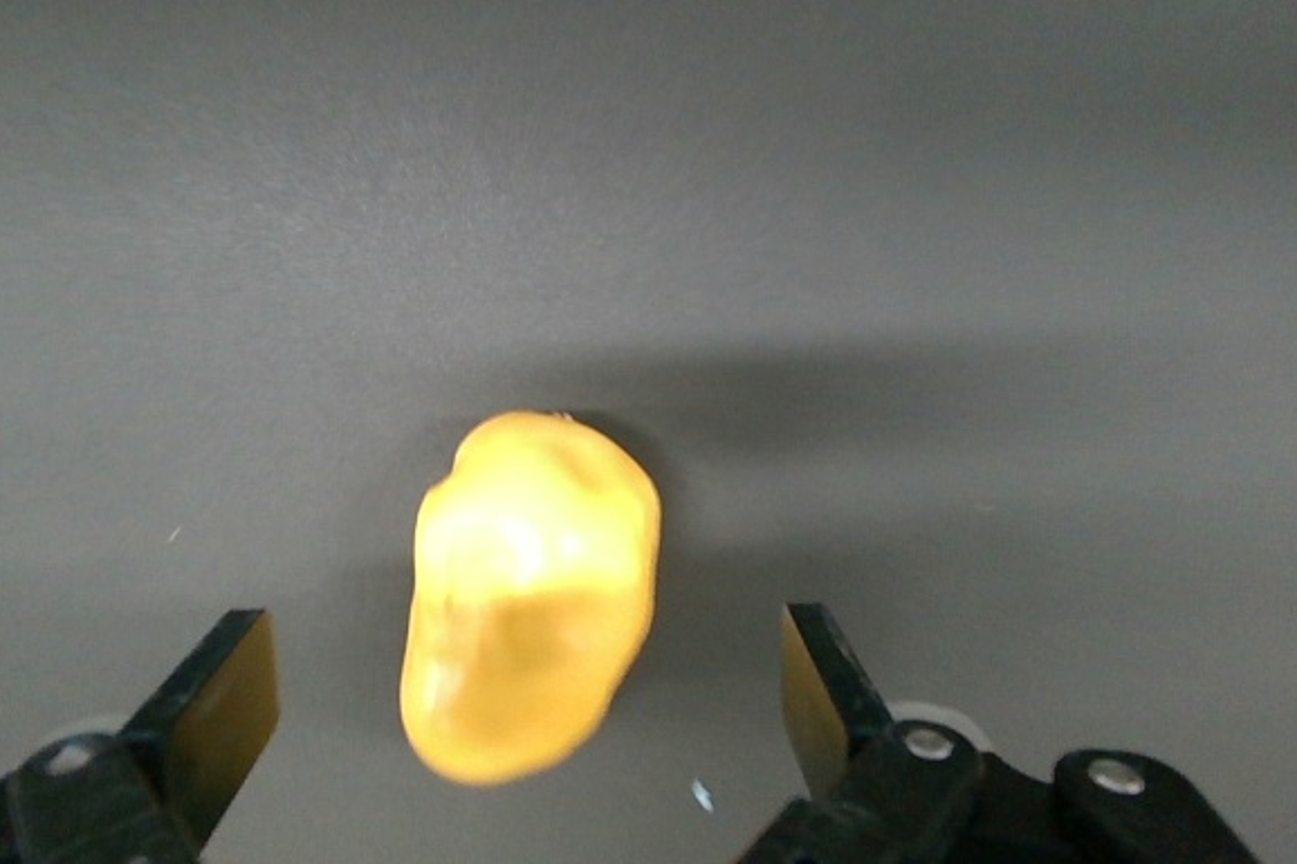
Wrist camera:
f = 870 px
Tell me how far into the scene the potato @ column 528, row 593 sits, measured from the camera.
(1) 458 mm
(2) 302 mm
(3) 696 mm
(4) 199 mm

(4) 199 mm

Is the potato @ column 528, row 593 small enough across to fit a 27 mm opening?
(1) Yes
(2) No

(2) No

